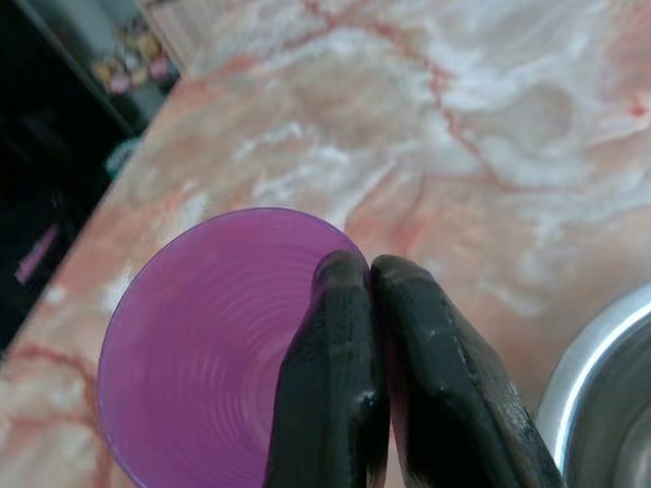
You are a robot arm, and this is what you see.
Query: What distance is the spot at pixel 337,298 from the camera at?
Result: 71 millimetres
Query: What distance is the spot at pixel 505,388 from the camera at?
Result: 62 millimetres
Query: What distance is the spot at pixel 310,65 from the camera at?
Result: 412 millimetres
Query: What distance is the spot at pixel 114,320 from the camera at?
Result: 123 millimetres
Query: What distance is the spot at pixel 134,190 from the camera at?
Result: 370 millimetres
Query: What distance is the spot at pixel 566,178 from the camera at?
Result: 219 millimetres
